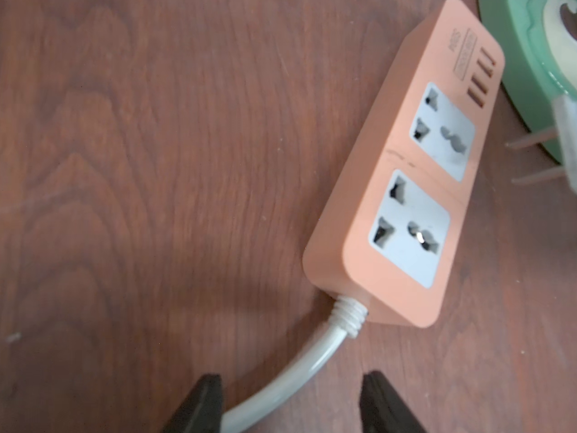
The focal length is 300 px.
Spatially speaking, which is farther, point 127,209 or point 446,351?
point 446,351

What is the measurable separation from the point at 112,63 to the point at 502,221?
0.712ft

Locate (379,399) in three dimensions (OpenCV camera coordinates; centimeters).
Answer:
(2.4, 4.4, 8.0)

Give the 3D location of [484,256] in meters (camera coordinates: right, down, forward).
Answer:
(0.114, 0.021, 0.174)

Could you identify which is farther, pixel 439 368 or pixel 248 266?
pixel 439 368

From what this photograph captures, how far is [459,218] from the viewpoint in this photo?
126 millimetres

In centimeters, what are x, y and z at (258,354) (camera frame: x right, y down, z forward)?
(-1.1, 4.7, 11.4)

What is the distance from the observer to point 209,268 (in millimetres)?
112

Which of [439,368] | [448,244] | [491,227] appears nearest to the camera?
[448,244]

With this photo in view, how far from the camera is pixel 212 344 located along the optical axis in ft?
0.356

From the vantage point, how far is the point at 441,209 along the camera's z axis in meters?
0.123

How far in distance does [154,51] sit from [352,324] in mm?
123

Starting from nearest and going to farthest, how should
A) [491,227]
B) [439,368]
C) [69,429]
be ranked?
[69,429], [439,368], [491,227]

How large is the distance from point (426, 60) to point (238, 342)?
0.453 ft

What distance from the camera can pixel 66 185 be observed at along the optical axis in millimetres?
98

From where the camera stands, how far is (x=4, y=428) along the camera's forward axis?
85 mm

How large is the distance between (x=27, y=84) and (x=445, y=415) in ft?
0.690

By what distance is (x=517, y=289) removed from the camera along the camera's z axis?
0.182 meters

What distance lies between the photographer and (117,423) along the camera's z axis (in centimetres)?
9.5

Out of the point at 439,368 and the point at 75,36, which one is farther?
the point at 439,368

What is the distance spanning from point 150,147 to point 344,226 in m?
0.075

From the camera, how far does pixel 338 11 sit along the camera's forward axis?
15.5 centimetres

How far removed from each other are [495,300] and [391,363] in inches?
3.25
